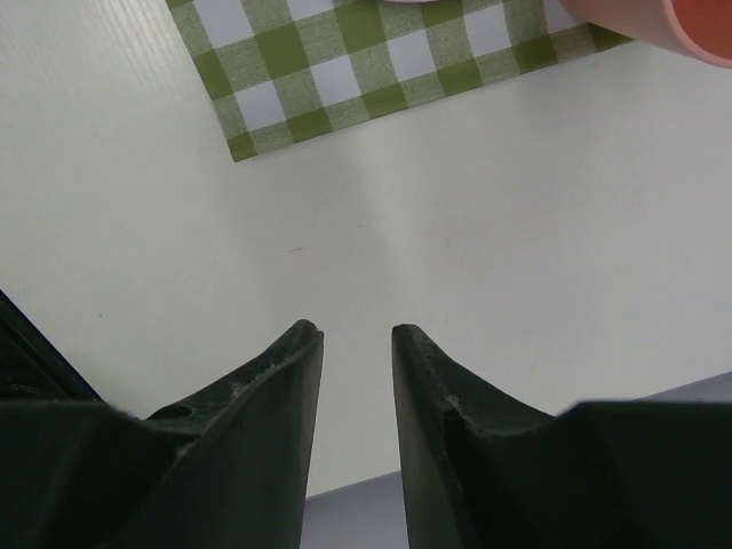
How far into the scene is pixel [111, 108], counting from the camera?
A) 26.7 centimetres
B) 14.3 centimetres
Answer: A)
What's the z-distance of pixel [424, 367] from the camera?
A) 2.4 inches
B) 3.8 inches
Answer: B)
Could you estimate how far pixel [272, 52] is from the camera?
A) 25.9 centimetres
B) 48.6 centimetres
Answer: A)
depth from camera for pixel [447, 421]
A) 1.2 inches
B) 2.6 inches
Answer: B)
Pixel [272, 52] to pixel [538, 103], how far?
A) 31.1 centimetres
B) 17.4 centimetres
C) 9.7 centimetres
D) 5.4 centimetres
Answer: B)
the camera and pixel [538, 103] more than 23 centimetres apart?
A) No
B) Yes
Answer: B)
